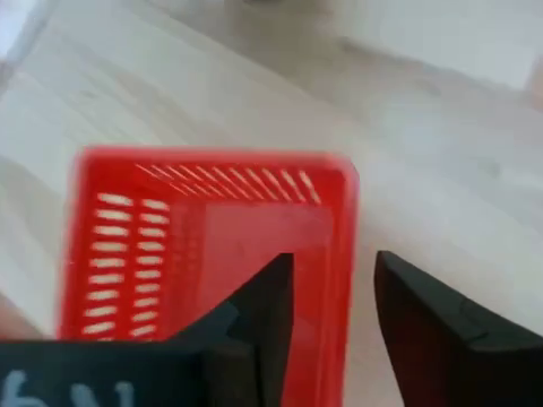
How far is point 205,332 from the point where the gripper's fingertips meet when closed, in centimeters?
5.5

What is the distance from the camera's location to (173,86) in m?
0.28

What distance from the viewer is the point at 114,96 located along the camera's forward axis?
29.2cm

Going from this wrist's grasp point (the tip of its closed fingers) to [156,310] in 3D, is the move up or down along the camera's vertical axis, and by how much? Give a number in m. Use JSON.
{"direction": "down", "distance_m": 0.040}

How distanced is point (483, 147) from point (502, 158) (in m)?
0.01

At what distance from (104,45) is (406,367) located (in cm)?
32.0

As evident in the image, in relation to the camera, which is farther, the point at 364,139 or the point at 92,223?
the point at 364,139

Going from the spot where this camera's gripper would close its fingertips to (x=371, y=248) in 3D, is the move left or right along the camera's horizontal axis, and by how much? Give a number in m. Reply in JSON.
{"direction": "right", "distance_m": 0.044}

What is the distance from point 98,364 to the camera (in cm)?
3.7

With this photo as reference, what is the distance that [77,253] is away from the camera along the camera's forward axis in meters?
0.15

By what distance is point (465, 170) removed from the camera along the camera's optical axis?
8.29 inches

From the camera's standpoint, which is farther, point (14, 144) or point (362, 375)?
point (14, 144)

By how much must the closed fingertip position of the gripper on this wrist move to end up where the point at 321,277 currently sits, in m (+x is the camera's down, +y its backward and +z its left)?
(0.020, -0.083, -0.008)

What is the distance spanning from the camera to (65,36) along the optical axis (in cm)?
31.6

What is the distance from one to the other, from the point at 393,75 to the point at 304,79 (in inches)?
2.28

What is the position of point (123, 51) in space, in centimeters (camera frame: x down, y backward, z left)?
(-11.9, -29.5, 11.5)

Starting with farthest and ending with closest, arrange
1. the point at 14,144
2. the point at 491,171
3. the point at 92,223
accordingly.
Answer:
the point at 14,144
the point at 491,171
the point at 92,223

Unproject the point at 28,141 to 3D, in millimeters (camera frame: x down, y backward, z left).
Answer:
(-51, -314, 199)

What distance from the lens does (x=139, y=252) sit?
193 mm

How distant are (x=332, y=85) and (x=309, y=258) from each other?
11.9cm

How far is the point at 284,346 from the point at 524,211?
18.6cm

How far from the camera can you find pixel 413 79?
0.741ft

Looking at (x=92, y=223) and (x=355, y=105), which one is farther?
(x=355, y=105)

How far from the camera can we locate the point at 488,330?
5.8 centimetres

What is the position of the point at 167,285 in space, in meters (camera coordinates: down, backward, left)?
(0.047, -0.215, 0.059)

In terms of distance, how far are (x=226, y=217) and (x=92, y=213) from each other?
0.07 meters

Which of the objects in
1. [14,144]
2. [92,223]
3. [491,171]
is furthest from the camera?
[14,144]
